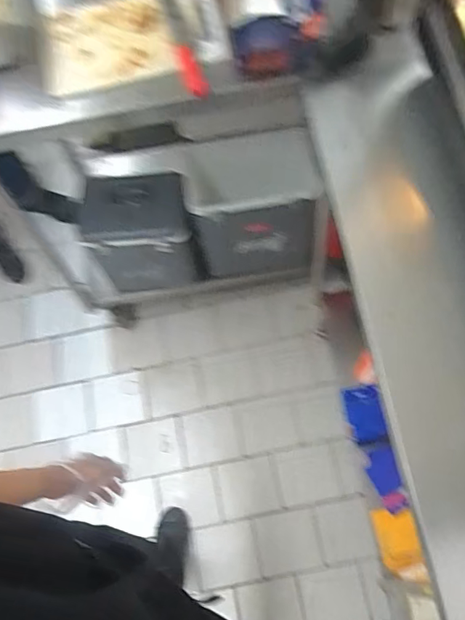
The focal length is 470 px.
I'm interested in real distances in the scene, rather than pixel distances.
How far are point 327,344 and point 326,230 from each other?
1.282ft

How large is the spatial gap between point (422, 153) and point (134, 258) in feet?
2.952

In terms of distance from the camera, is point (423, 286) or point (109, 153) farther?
point (109, 153)

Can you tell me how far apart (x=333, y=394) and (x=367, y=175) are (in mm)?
781

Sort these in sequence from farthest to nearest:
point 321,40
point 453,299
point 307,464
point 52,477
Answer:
point 307,464 > point 321,40 > point 453,299 > point 52,477

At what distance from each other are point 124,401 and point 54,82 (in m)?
0.942

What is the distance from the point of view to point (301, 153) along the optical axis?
1762mm

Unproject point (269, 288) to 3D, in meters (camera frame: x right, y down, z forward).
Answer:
(0.144, -0.047, 1.868)

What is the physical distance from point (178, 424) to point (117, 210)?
0.704 meters

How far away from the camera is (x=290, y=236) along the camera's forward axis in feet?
5.466

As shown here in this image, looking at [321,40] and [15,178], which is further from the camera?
[15,178]

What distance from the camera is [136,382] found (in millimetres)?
1796

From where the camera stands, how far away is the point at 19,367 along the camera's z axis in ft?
6.269

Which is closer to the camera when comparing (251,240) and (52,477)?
(52,477)

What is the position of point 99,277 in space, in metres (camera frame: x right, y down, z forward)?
(-0.451, -0.071, 1.767)

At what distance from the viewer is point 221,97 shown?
1193 mm

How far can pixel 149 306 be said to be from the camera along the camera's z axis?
1946 mm

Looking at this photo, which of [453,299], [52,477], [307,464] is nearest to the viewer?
[52,477]

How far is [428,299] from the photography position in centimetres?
103.9

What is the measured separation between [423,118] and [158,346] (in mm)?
1147

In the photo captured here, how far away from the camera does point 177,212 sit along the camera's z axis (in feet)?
5.157

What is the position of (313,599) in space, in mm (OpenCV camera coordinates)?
(253, 911, 1287)

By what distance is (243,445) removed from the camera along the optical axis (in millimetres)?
1597
